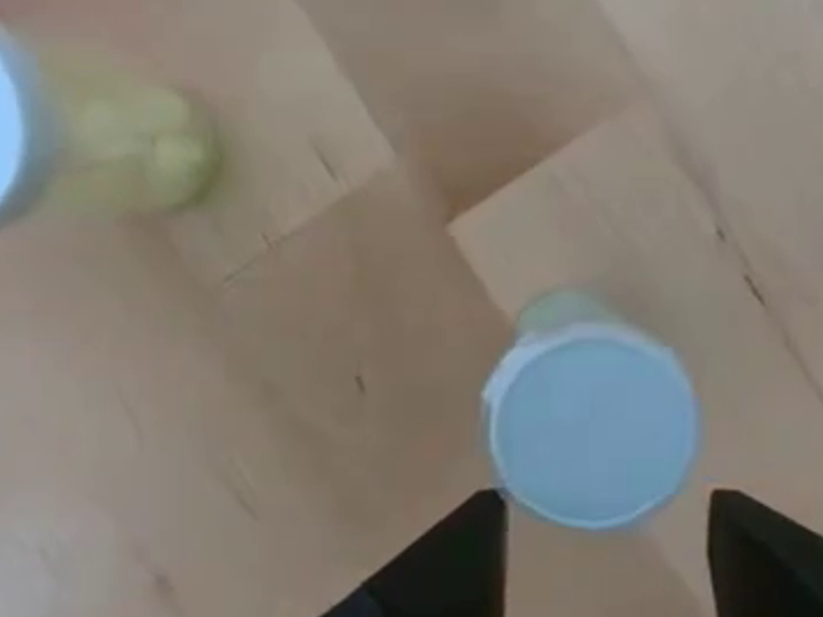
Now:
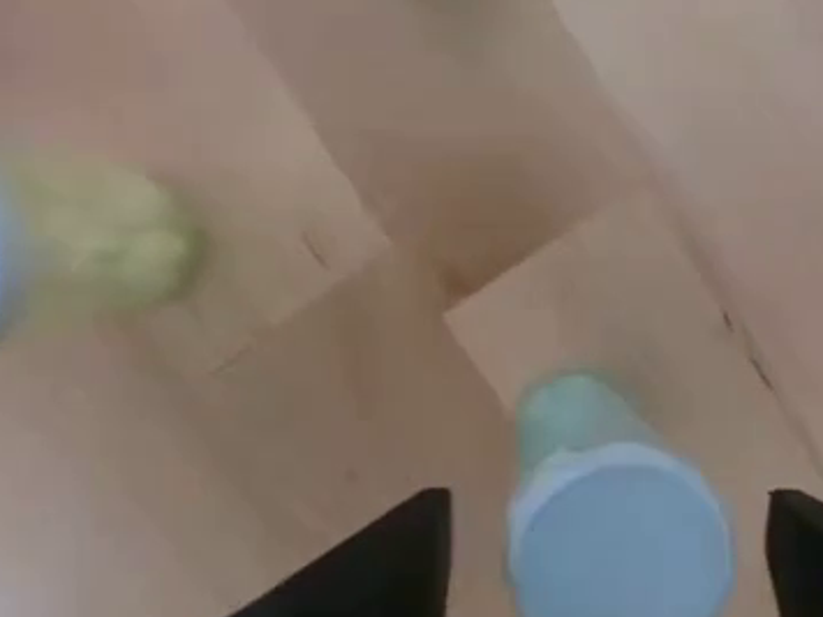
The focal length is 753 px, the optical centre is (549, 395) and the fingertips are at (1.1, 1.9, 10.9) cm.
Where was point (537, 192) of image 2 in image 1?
[537, 108]
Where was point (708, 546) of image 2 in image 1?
[674, 420]
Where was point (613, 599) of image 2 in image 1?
[585, 466]
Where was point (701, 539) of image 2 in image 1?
[668, 412]
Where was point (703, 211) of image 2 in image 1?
[698, 126]
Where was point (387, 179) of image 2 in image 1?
[394, 93]
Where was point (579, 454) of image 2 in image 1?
[548, 332]
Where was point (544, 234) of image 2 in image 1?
[544, 148]
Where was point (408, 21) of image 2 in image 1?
out of view
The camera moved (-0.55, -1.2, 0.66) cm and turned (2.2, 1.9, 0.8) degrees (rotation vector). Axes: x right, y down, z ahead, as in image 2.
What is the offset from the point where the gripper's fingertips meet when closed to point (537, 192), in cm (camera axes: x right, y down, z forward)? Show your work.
In image 1: (537, 108)
Lens distortion: small
With the camera's turn undone = (537, 108) rotated by (-2.2, -1.9, -0.8) degrees = (509, 141)
Shift in y = 141 - 192 = -51 px
Pixels from centre = 141 - 395 = -254 px
Depth = (focal length * move down - pixels from centre * move ahead) / shift = (753 * (-1.2) - (-254) * 0.66) / (-51) = (-903.6 - (-167.64)) / (-51) = -735.96 / (-51) = 14.4 cm
Right of the camera = (x - centre x) * depth / focal length = (537 - 549) * 14.4 / 753 = -0.2 cm
Down from the camera = (y - centre y) * depth / focal length = (192 - 395) * 14.4 / 753 = -3.9 cm
From the fingertips = (right, down, depth) - fingertips = (-0.2, -3.9, 14.4) - (1.1, 1.9, 10.9) = (-1.3, -5.8, 3.5) cm
If I closed now, would that point be between the fingertips? no
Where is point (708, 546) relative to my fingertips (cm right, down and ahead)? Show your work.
In image 1: (674, 420)
Lens distortion: small
With the camera's turn undone = (674, 420) rotated by (-2.2, -1.9, -0.8) degrees = (649, 447)
Shift in y = 447 - 546 = -99 px
Pixels from centre = 447 - 395 = 52 px
Depth = (focal length * move down - pixels from centre * move ahead) / shift = (753 * (-1.2) - 52 * 0.66) / (-99) = (-903.6 - 34.32) / (-99) = -937.92 / (-99) = 9.5 cm
Right of the camera = (x - centre x) * depth / focal length = (708 - 549) * 9.5 / 753 = 2.0 cm
Down from the camera = (y - centre y) * depth / focal length = (546 - 395) * 9.5 / 753 = 1.9 cm
From the fingertips = (right, down, depth) - fingertips = (2.0, 1.9, 9.5) - (1.1, 1.9, 10.9) = (0.9, 0.0, -1.4) cm
If I closed now, would that point be between the fingertips? yes
